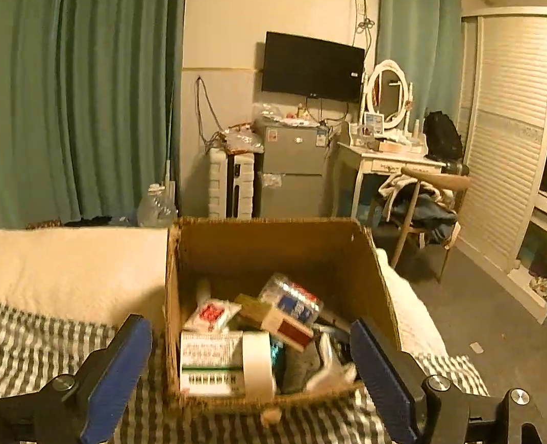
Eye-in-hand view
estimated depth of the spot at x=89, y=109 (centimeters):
184.4
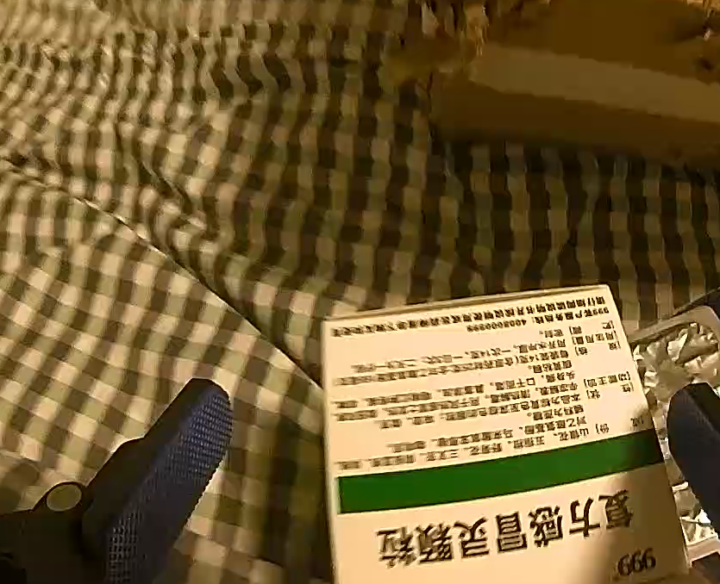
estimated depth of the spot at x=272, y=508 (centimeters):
17.9
